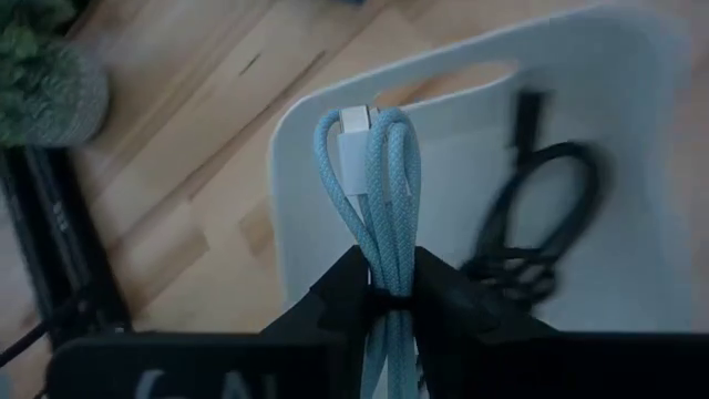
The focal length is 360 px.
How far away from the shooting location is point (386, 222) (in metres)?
0.091

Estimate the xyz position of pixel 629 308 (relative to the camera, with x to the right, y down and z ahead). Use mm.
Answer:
(123, 48, 160)

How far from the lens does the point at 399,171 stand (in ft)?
0.297

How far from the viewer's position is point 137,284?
27.5 cm

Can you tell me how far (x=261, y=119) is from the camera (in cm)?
24.4

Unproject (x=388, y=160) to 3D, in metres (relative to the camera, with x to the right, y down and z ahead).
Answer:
(0.008, -0.011, 0.091)

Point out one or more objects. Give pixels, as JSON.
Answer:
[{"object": "black cable", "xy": [544, 222]}]

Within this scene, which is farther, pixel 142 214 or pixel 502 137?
pixel 142 214

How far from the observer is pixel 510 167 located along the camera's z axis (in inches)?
7.07

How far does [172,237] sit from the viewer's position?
0.266 metres

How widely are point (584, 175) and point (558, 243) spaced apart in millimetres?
35

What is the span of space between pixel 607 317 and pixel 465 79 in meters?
0.136

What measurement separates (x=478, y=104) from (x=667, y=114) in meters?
0.083

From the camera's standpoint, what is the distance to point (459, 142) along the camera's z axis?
0.190m

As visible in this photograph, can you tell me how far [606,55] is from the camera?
0.559 ft

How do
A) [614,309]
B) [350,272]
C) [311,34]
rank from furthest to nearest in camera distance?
[311,34]
[614,309]
[350,272]

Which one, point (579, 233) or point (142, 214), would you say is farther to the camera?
point (142, 214)

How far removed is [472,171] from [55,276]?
322mm
